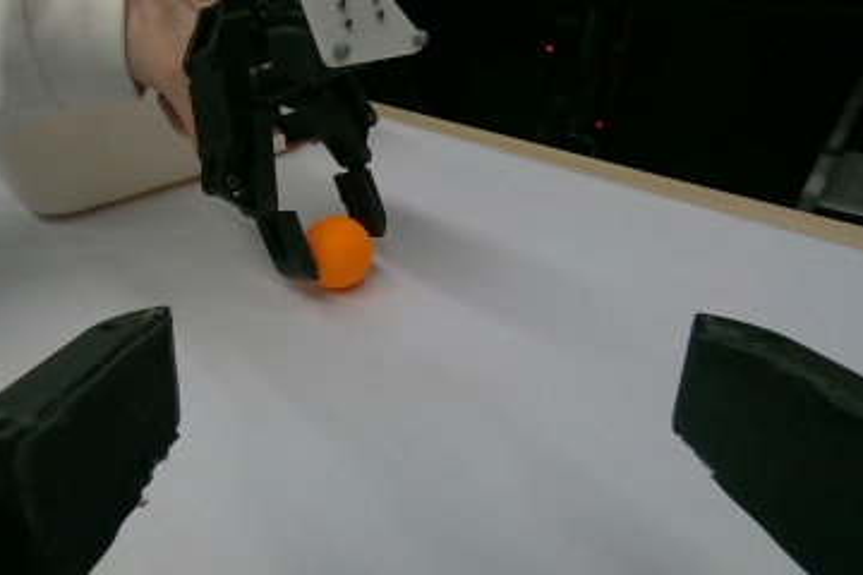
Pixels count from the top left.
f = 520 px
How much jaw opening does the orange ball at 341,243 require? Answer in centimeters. I'd put it at 3.1 cm.
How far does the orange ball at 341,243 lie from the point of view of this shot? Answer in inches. Estimated at 10.8 in.
